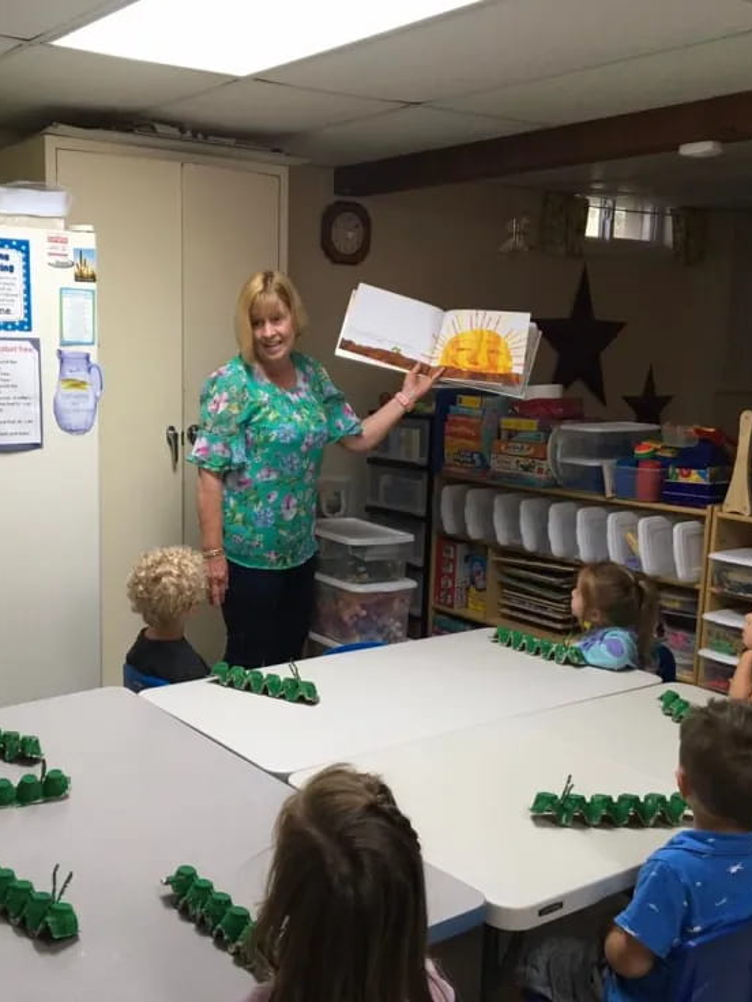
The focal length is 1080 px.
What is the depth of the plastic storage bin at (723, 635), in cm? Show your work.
Opposite edges: (725, 608), (725, 654)
Actual span ≈ 14.6 cm
Span in the image = 654 - 608 = 46 px
Depth = focal length × actual span / span in the image = 1080 × 14.6 / 46 = 342.8 cm
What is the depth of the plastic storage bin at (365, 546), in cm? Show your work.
Opposite edges: (316, 531), (412, 553)
Actual span ≈ 37.1 cm
Span in the image = √((412 - 316)² + (553 - 531)²) = 98 px
Depth = focal length × actual span / span in the image = 1080 × 37.1 / 98 = 408.9 cm
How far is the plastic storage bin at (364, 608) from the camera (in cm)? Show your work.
Opposite edges: (315, 608), (411, 608)
Actual span ≈ 35.6 cm
Span in the image = 411 - 315 = 96 px
Depth = focal length × actual span / span in the image = 1080 × 35.6 / 96 = 400.5 cm
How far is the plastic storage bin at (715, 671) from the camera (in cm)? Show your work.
Opposite edges: (717, 650), (717, 692)
Actual span ≈ 13.3 cm
Span in the image = 692 - 650 = 42 px
Depth = focal length × actual span / span in the image = 1080 × 13.3 / 42 = 342.0 cm
